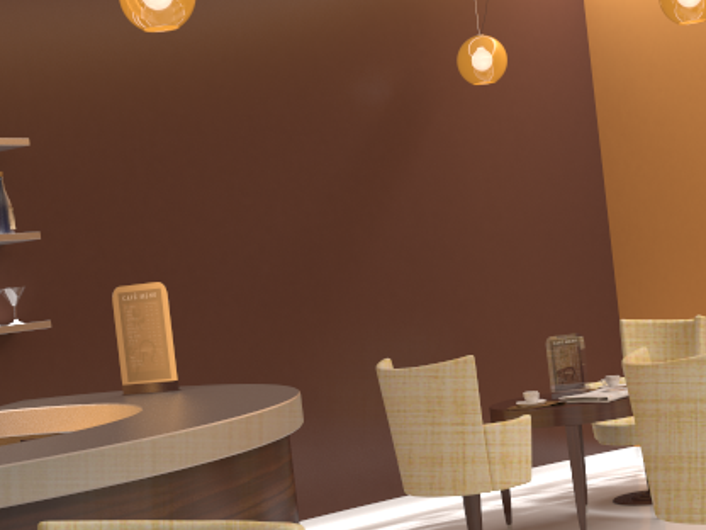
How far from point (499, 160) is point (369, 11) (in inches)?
51.1

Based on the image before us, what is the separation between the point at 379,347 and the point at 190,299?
135 cm

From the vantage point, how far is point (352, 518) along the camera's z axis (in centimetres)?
894

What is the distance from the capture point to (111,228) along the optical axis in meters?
7.88

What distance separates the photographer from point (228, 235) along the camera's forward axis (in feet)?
27.6

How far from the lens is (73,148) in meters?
7.74

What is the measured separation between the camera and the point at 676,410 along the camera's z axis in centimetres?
571

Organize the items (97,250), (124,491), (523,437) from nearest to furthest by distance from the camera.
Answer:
(124,491), (523,437), (97,250)

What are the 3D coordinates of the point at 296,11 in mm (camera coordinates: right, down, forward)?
(-329, -1480, 8848)

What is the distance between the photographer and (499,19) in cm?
971

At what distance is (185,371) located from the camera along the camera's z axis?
8142mm

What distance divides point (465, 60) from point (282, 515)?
4.78 m

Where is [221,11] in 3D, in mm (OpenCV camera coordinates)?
(-734, -1421, 8515)

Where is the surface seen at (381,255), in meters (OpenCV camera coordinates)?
(0.17, -0.06, 9.08)

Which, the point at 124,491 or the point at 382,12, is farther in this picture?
the point at 382,12

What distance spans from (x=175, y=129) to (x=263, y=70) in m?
0.73

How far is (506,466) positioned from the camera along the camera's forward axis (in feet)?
23.7

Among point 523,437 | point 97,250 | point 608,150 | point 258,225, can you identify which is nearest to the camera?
point 523,437

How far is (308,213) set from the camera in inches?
346

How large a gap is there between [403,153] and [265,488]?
5.03 meters

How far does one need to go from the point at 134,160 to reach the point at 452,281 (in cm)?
231

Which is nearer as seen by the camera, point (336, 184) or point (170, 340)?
point (170, 340)

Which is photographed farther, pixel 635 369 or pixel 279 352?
pixel 279 352
